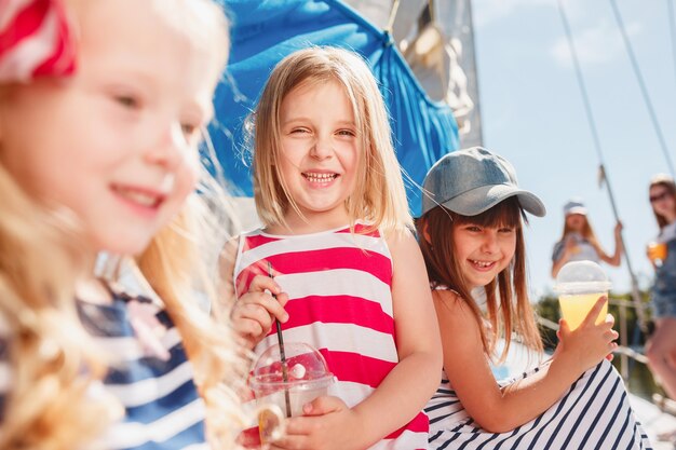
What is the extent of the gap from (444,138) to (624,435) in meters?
1.07

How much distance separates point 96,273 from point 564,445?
3.27 feet

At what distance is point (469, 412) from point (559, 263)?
3.10m

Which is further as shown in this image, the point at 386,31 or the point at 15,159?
the point at 386,31

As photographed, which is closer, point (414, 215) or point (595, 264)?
point (595, 264)

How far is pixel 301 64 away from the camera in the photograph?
129cm

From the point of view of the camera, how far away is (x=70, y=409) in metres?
0.50

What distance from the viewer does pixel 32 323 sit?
0.48 metres

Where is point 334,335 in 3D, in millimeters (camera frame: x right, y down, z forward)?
(-6, 185, 1185)

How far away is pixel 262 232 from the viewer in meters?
1.32

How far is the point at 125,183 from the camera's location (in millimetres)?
547

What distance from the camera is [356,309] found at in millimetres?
1202

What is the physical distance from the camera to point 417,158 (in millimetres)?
2006

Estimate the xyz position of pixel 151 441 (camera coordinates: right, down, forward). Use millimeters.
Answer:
(-165, 192, 625)

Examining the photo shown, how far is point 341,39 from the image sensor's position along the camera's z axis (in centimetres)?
182

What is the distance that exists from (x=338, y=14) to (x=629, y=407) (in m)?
1.16

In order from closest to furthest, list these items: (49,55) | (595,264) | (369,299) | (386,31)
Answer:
(49,55) → (369,299) → (595,264) → (386,31)

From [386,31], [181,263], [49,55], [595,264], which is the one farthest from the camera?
[386,31]

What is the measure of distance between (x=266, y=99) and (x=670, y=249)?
10.1 ft

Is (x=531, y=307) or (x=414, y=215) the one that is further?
(x=414, y=215)

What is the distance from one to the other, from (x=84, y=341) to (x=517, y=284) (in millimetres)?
1304

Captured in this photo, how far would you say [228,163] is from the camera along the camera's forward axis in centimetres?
168

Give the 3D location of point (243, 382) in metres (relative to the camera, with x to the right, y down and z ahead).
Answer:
(-0.13, 0.22, 0.96)
